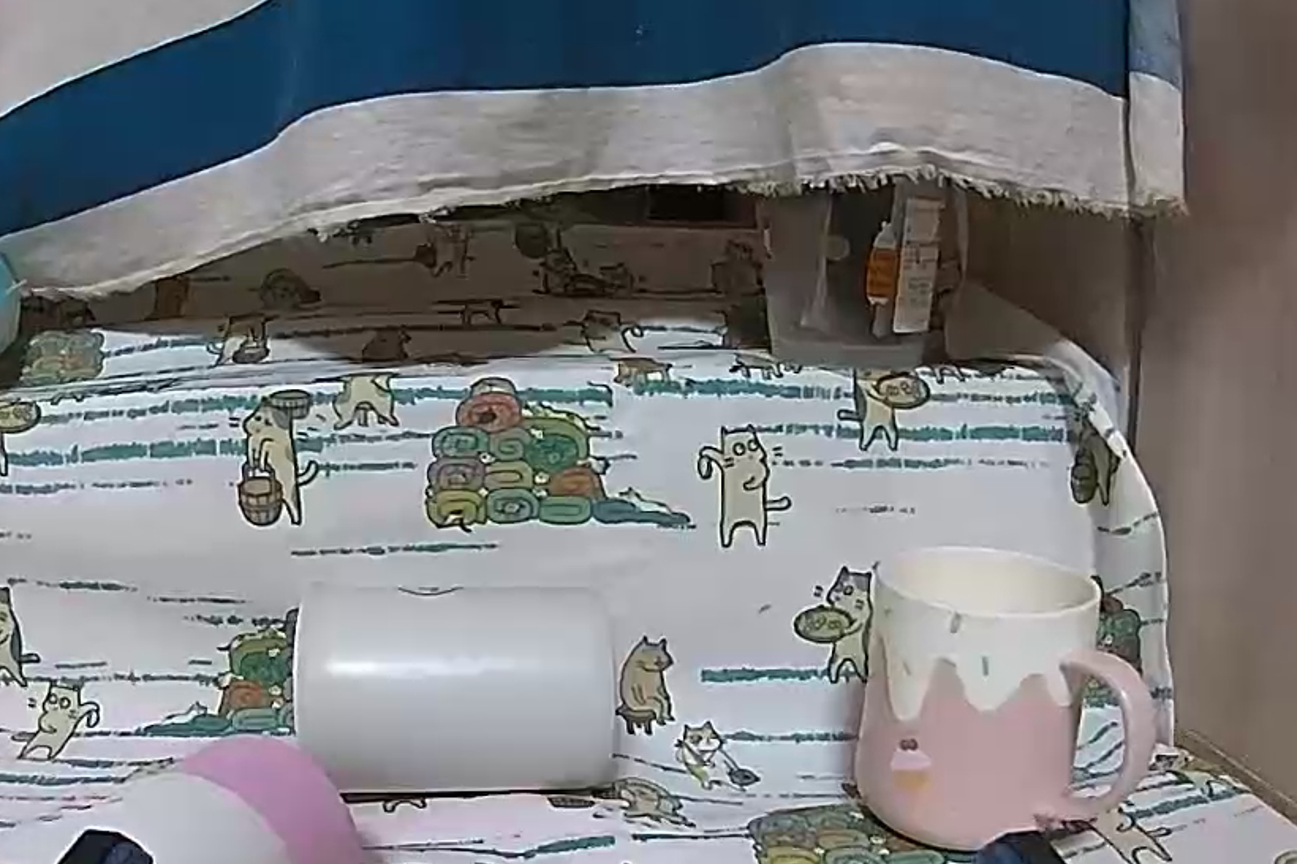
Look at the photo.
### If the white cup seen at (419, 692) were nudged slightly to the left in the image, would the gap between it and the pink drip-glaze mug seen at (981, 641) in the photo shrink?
no

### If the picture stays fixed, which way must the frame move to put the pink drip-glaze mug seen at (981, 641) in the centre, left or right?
right

